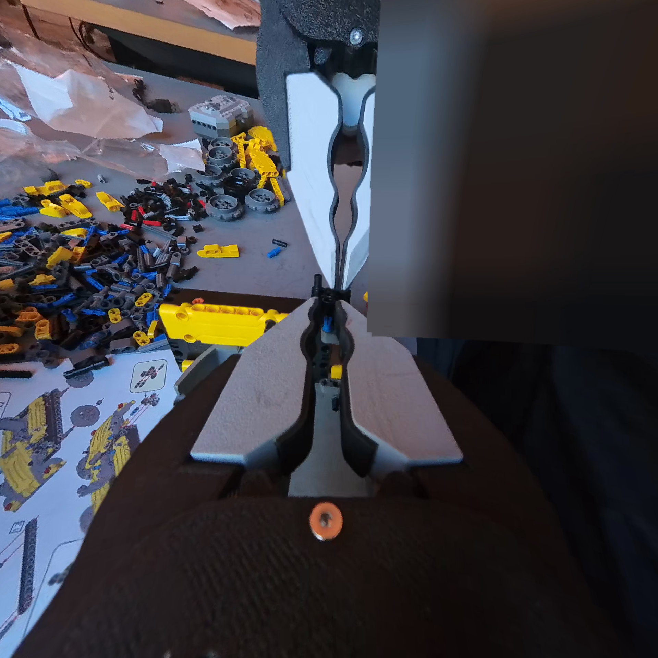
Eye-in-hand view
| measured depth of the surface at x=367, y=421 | 0.07 m |
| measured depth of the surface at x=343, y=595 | 0.04 m |
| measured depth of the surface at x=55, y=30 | 0.69 m |
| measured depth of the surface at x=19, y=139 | 0.29 m |
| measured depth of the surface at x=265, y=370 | 0.09 m |
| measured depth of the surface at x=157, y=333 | 0.21 m |
